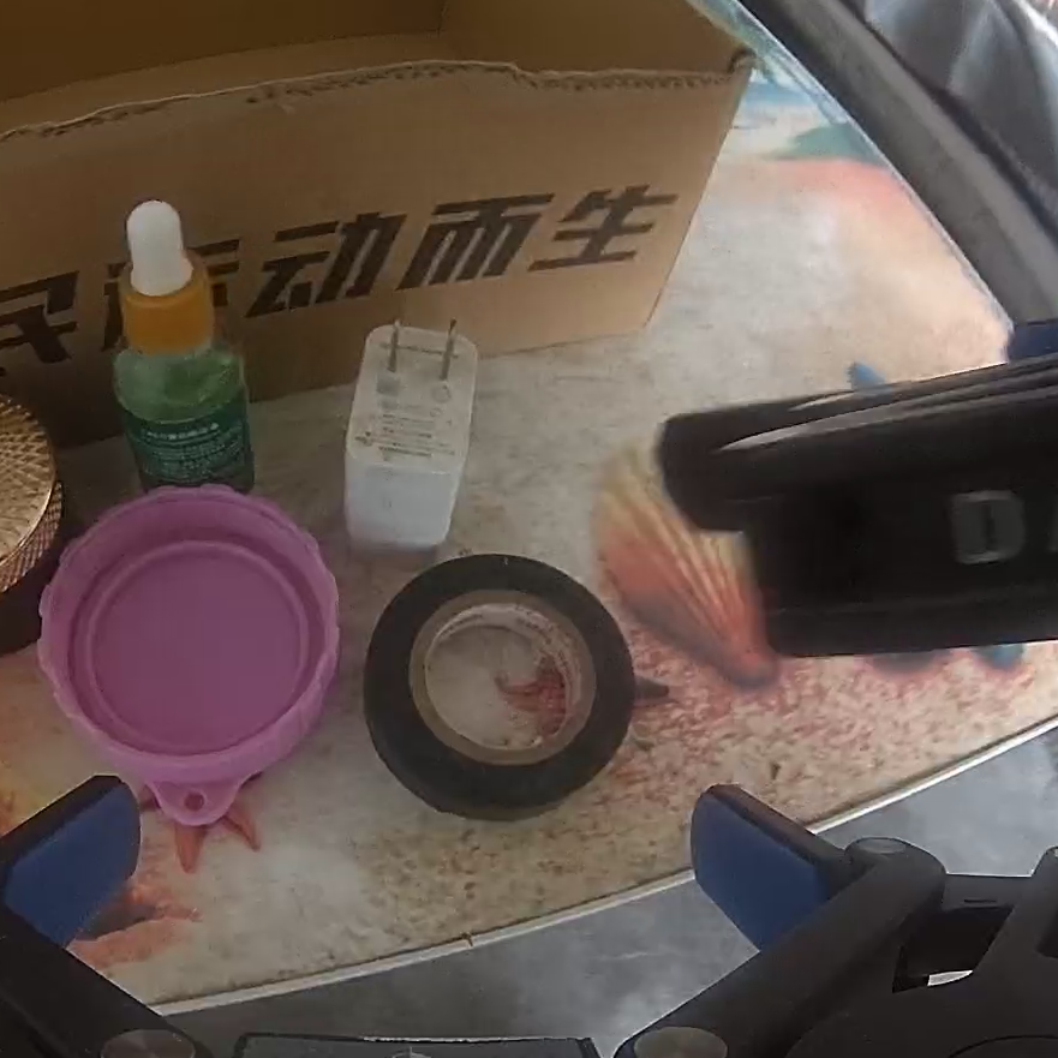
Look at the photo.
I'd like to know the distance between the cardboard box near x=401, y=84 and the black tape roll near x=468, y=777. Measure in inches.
~5.9in
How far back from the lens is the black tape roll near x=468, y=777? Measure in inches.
About 7.8in.
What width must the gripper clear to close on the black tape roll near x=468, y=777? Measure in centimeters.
Roughly 6.4cm.
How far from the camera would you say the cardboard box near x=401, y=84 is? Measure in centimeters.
Estimated at 16.7cm.
